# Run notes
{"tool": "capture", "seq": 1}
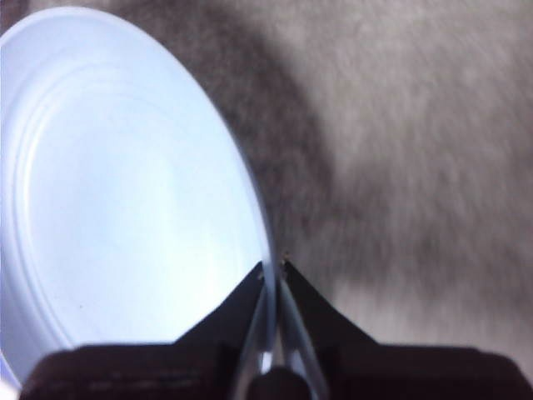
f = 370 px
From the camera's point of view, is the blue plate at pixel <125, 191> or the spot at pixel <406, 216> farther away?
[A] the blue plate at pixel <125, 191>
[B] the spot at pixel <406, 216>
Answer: [A]
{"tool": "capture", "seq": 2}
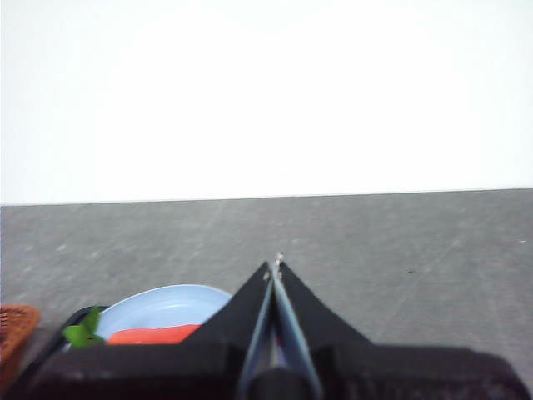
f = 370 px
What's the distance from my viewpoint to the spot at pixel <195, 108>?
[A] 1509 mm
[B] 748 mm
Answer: [B]
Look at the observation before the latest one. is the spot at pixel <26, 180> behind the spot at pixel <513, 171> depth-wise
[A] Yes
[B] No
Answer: [A]
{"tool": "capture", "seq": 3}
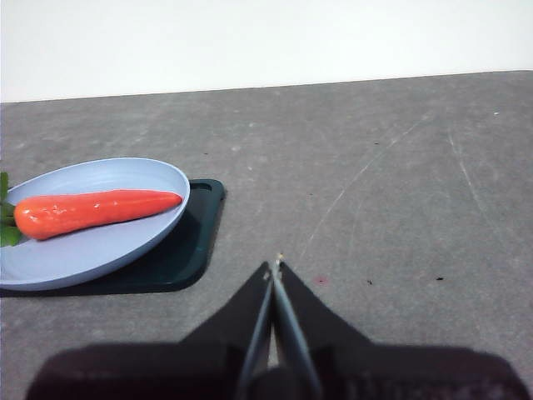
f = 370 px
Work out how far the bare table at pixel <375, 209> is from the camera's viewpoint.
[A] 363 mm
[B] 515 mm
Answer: [A]
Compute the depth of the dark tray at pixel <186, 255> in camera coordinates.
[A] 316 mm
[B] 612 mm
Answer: [A]
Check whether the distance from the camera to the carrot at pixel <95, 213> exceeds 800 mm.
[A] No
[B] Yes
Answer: [A]
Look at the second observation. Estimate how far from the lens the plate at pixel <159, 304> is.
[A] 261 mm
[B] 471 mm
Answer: [B]
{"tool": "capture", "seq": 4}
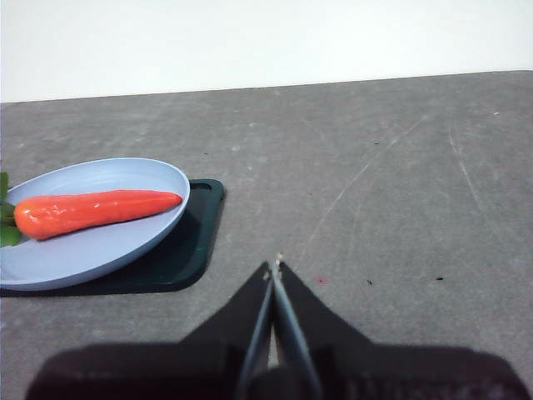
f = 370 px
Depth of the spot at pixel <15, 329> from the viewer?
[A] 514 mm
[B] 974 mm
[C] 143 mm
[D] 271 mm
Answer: [D]
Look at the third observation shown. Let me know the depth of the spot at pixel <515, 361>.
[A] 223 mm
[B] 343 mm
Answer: [A]
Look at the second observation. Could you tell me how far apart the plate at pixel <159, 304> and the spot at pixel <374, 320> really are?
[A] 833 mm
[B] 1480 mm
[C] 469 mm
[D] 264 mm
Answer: [D]
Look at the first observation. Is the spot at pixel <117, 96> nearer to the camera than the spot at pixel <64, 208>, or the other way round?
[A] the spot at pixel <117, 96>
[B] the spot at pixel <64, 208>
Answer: [A]
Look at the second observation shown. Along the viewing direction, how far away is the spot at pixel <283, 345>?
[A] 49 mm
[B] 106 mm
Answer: [B]
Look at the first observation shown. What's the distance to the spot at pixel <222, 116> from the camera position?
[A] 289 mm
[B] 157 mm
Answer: [B]
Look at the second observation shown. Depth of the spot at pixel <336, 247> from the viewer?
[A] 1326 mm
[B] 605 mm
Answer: [B]
